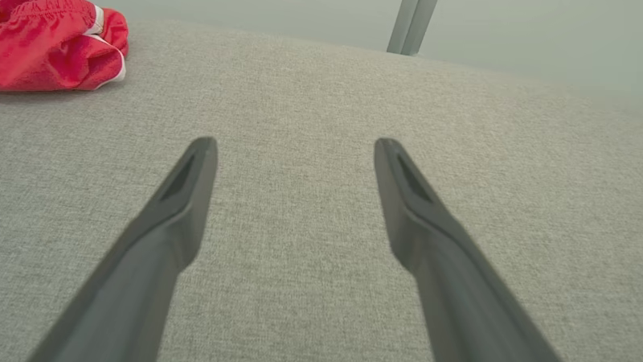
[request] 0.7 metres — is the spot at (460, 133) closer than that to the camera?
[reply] yep
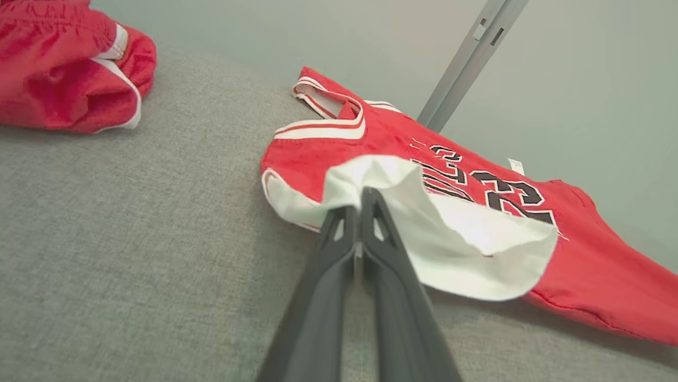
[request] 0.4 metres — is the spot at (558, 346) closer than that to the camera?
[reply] yep
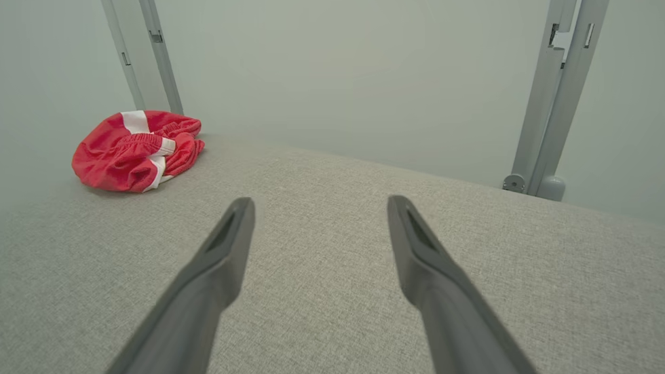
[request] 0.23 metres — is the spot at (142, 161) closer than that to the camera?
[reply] nope
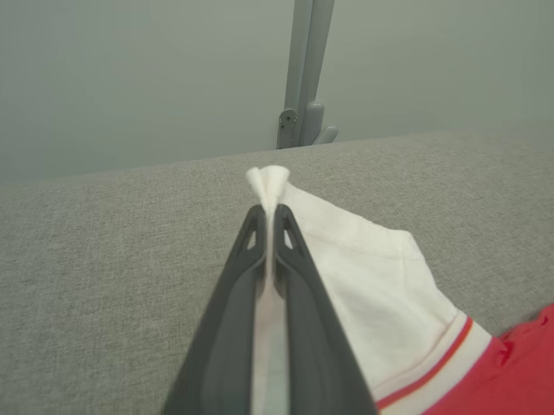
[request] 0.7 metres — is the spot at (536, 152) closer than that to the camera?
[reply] yep
